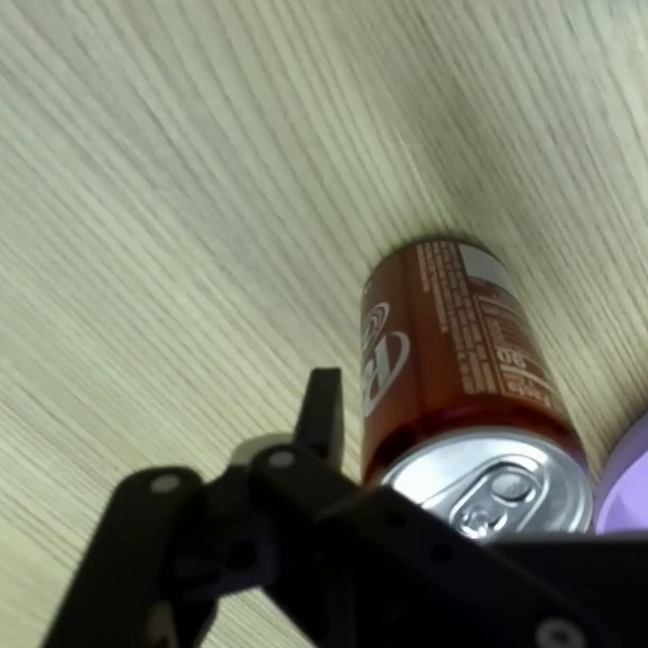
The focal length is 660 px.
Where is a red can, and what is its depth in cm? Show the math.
Position in the image: (435, 352)
Endpoints: (361, 388), (554, 386)
Apparent size = sqrt((554 - 361)**2 + (388 - 386)**2) = 193 px
Real size ~ 5.2 cm
Distance = focal length * real size / apparent size = 660 * 5.2 / 193 = 17.8 cm
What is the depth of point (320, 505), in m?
0.10
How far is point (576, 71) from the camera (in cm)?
20.5
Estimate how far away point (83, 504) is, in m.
0.29
